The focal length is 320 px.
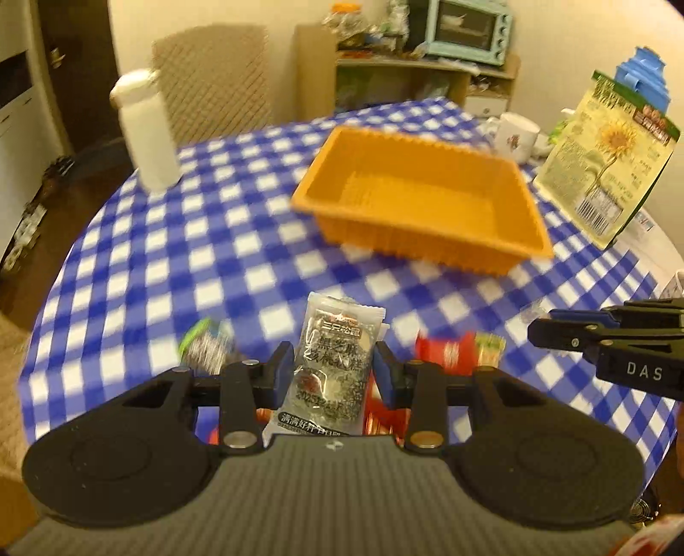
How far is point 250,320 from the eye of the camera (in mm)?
288

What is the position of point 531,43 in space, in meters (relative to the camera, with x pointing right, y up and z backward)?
(0.855, 0.984, -0.913)

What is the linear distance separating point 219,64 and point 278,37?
302 mm

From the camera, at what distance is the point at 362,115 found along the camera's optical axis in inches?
24.78

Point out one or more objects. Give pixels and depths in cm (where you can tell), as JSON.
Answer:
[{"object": "empty orange tray", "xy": [421, 203], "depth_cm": 42.0}, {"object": "grey snack packet", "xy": [337, 364], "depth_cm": 14.6}, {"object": "white bottle", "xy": [147, 132], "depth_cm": 36.3}, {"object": "sunflower-print bag", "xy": [606, 158]}]

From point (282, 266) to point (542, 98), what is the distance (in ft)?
4.552

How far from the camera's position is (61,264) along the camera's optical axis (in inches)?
50.90

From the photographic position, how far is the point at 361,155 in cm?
44.7

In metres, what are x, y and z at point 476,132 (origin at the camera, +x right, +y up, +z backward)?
(0.311, 0.302, -0.602)

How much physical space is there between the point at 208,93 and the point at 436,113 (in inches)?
32.40

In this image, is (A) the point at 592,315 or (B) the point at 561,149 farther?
(B) the point at 561,149

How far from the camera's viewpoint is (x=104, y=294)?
0.298 m

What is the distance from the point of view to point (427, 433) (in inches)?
2.43

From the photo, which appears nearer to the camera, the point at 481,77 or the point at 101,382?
the point at 101,382

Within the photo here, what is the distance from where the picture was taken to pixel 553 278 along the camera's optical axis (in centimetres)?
33.8

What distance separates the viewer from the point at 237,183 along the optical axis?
0.438 metres

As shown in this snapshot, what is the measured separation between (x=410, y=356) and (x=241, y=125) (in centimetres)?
113.9

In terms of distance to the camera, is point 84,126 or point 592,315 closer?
point 592,315
